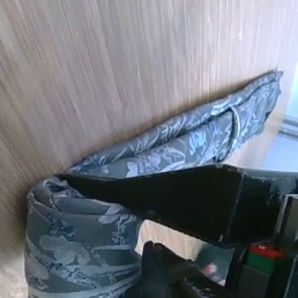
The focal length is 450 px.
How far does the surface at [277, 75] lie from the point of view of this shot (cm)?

54 cm

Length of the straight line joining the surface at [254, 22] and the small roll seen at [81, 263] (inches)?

12 in

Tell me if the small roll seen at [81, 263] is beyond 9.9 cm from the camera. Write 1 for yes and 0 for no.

1

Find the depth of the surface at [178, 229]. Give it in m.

0.14 m

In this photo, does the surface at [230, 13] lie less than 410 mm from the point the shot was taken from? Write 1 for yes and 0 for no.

1

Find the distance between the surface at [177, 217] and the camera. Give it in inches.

5 in

